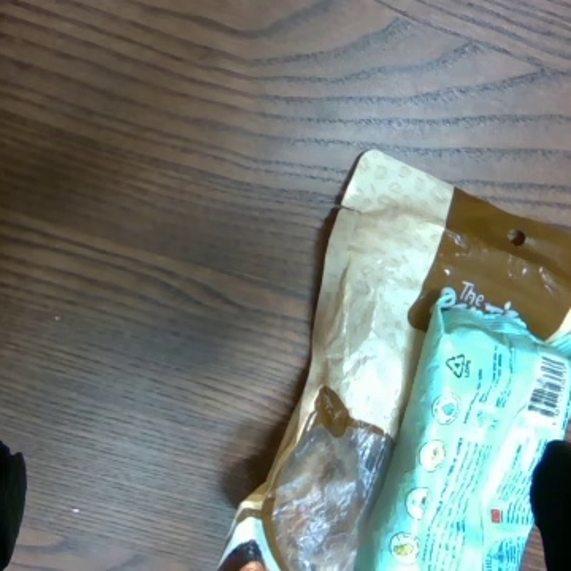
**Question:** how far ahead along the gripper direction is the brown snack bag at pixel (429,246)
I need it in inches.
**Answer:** 5.1

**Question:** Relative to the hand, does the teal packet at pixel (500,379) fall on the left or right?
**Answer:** right

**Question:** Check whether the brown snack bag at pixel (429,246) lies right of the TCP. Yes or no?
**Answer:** Yes

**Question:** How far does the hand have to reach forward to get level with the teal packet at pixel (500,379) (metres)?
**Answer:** 0.097

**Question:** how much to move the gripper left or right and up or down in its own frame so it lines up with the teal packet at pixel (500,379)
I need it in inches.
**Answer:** right: 3.8 and down: 2.0

